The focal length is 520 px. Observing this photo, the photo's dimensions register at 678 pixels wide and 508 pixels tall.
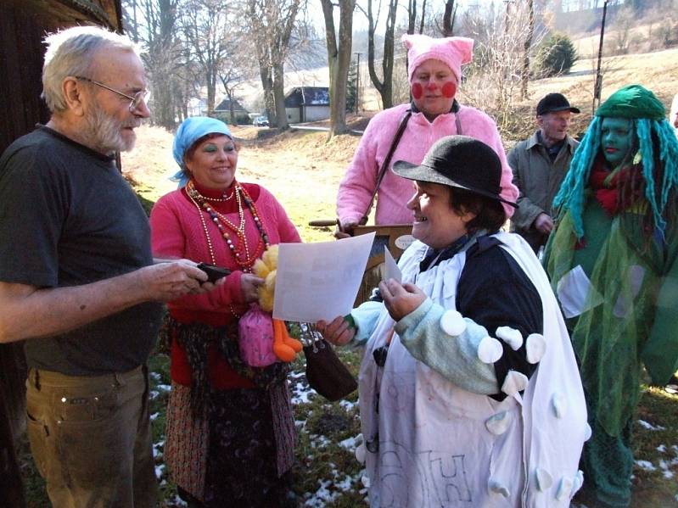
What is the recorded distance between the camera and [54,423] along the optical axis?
1.72 metres

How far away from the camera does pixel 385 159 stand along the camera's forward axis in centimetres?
296

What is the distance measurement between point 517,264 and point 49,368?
155 centimetres

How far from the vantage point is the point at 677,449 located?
3.35 m

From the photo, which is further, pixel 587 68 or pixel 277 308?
pixel 587 68

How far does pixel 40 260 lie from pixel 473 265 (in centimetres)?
129

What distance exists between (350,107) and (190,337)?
3018 cm

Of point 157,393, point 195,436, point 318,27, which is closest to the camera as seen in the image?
point 195,436

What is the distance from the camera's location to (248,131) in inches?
1300

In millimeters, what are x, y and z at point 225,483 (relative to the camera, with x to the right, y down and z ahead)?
(-544, 1099, 2505)

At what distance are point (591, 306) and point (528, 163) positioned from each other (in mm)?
1725

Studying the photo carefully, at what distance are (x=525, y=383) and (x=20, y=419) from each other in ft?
10.3

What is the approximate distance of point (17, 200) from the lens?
147cm

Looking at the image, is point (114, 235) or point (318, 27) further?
point (318, 27)

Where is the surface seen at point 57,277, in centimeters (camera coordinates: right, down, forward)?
(-82, 7, 152)

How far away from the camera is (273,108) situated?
32964 millimetres

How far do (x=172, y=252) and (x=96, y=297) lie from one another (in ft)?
2.26

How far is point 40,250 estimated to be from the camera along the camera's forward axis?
1.46 m

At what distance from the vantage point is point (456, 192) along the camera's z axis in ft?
5.78

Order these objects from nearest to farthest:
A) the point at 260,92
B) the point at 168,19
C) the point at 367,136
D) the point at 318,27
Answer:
the point at 367,136, the point at 318,27, the point at 168,19, the point at 260,92

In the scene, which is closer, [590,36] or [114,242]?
[114,242]

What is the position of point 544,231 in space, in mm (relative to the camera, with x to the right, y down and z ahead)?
(1502, -168, 3829)

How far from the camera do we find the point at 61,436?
1.72 metres
